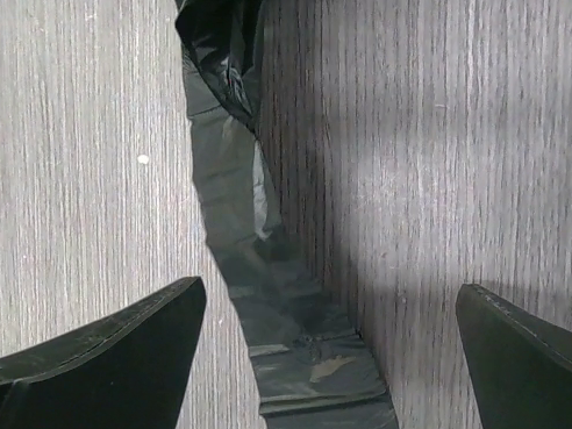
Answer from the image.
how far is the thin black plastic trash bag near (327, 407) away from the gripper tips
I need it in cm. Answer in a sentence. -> The separation between the fingertips and the thin black plastic trash bag near (327, 407) measures 5.7 centimeters.
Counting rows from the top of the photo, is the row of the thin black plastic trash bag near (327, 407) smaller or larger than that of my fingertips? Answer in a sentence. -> The row number is larger for the thin black plastic trash bag near (327, 407).
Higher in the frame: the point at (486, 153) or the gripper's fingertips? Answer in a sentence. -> In the frame, the point at (486, 153) appears higher than the gripper's fingertips.
